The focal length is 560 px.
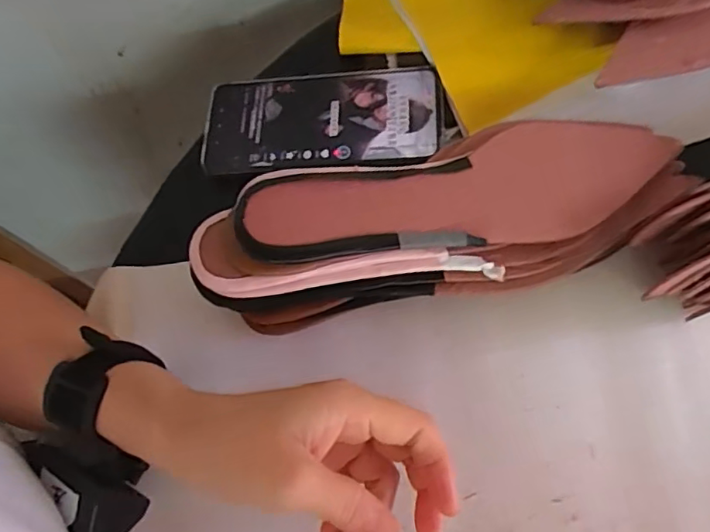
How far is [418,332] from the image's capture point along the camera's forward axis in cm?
32.1

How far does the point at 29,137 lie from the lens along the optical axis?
60.4 centimetres

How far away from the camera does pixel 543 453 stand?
0.986 ft

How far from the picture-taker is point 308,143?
37.6 centimetres

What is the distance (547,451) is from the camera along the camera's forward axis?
0.987 feet

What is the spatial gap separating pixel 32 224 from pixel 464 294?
581 mm

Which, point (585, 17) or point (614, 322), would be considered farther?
point (585, 17)

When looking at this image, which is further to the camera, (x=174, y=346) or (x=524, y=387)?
(x=174, y=346)

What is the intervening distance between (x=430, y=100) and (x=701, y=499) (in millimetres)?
278

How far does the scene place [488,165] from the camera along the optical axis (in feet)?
1.024

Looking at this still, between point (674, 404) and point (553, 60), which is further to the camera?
point (553, 60)

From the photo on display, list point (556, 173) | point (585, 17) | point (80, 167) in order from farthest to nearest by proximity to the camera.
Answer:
point (80, 167), point (585, 17), point (556, 173)

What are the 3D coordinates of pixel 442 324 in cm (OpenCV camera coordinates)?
(5.0, 3.3, 31.9)

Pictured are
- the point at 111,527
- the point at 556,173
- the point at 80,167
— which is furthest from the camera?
the point at 80,167

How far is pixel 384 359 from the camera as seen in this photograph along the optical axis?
323 millimetres

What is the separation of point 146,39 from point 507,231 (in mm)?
400

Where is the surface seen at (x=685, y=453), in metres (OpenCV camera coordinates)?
(0.172, 0.098, 0.292)

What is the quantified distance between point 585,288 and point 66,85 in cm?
51.9

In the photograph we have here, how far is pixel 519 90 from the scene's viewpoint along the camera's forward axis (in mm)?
374

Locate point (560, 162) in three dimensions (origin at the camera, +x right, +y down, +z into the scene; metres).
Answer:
(0.116, -0.058, 0.316)

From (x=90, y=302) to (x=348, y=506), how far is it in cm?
20.7

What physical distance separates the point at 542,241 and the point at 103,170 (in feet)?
1.754

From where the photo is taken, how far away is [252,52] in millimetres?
546
